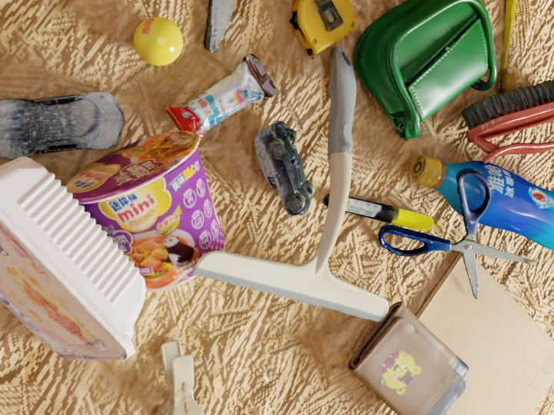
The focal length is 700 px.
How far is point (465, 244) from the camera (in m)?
0.707
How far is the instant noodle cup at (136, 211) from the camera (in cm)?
56.7
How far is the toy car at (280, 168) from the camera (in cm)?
64.5
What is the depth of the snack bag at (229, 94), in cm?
62.1
